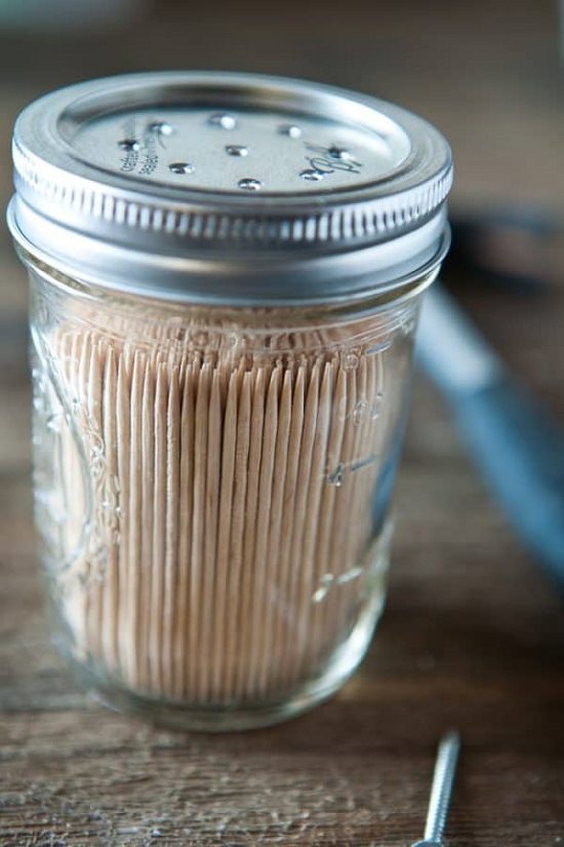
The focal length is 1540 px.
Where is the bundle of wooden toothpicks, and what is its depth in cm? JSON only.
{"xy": [218, 502], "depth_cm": 27.0}
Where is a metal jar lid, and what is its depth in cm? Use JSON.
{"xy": [230, 189], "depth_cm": 25.2}
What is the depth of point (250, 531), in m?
0.274
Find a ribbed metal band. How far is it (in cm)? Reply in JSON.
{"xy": [225, 221], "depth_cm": 24.2}
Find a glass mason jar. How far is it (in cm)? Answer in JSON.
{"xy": [219, 387], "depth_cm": 25.7}
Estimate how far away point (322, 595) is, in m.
0.292
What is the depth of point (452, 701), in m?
0.306
